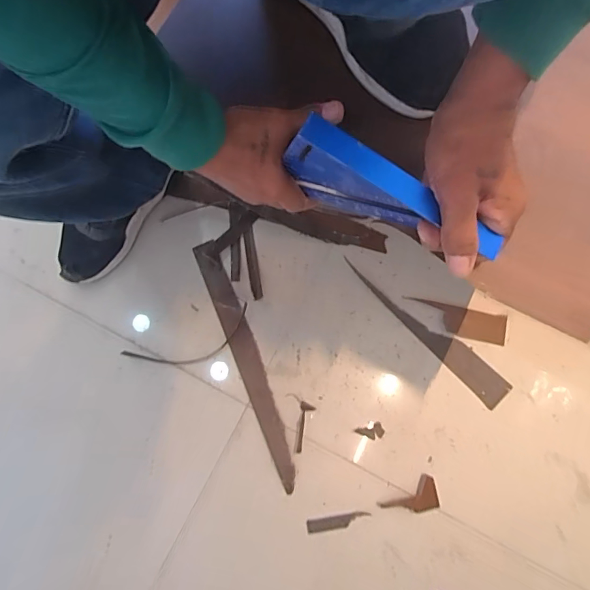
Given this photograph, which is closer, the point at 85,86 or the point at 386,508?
the point at 85,86

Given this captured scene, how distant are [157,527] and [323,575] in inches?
9.57

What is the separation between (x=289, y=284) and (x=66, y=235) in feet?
1.23

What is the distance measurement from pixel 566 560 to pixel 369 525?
0.891 feet

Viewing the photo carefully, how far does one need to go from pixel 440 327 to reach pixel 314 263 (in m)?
0.23

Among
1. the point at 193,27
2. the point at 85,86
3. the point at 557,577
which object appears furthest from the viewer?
the point at 557,577

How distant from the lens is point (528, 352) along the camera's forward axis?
70.0 cm

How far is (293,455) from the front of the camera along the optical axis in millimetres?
667

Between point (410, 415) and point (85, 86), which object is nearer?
point (85, 86)

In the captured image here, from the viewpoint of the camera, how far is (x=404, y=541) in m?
0.64

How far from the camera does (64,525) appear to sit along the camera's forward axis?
2.147 ft

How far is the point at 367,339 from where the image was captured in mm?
715

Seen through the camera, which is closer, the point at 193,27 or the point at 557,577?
the point at 193,27

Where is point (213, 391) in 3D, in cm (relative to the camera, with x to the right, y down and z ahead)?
(-12.6, 15.0, 69.9)

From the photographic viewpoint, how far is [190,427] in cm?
68.6

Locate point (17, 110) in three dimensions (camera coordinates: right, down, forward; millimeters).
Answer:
(-204, -136, 332)

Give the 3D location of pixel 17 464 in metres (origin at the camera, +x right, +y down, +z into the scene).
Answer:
(-0.429, 0.262, 0.700)

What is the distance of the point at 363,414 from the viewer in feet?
2.25

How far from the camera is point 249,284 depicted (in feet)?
2.41

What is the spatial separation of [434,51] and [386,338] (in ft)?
1.37

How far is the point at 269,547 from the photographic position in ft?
2.09

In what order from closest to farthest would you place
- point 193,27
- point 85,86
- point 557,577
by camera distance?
point 85,86, point 193,27, point 557,577

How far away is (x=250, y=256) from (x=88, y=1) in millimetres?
493
